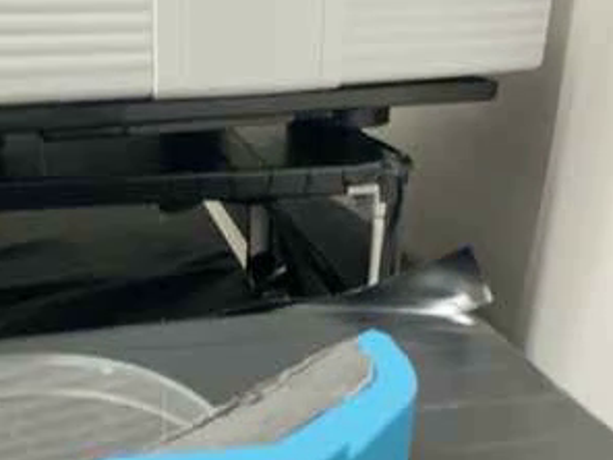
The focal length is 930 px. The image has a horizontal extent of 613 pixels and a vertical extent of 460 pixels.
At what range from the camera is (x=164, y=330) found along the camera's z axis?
9.28 inches

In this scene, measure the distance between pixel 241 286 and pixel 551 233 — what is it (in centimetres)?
32.3

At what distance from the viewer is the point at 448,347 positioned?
0.23 metres

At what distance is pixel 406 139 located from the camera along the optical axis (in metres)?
0.58

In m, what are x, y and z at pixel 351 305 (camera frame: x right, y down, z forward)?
(0.012, 0.021, 0.260)

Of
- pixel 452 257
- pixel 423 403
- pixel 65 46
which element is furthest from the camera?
pixel 65 46

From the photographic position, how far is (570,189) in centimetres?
43.9

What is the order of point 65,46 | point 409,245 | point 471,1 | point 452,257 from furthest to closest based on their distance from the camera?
point 409,245, point 471,1, point 65,46, point 452,257

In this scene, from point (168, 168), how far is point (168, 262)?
14.79 inches

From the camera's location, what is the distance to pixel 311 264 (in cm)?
57.8

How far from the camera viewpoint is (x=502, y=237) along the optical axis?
495 mm

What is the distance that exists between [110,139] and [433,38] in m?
0.16

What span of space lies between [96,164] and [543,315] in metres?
0.23

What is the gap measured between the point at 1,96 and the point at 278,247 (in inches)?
15.75

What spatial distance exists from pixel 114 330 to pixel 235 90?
0.15 metres

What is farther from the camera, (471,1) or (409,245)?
(409,245)

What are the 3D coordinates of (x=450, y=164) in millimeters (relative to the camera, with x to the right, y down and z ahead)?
(82, -37, 536)

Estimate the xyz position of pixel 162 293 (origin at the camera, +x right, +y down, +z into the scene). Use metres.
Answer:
(-0.111, 0.049, 0.714)

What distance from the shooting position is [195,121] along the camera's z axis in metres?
0.38

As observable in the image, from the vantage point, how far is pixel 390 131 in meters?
0.60

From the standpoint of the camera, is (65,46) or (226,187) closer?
(65,46)

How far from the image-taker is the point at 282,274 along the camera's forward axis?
710 millimetres
